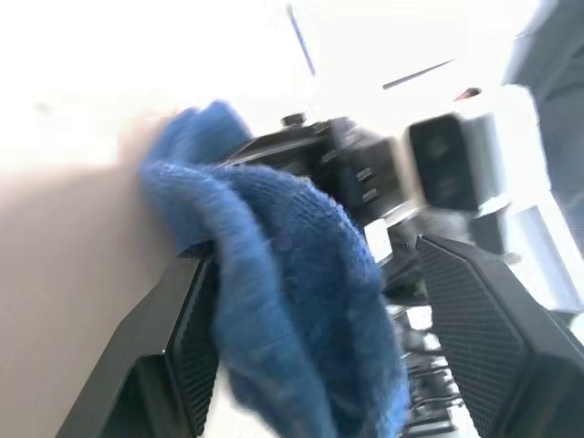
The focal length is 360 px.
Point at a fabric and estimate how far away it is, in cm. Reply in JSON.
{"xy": [276, 355], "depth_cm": 7.3}
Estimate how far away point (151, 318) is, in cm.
6.6
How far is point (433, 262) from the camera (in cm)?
9.4
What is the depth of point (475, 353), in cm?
7.1
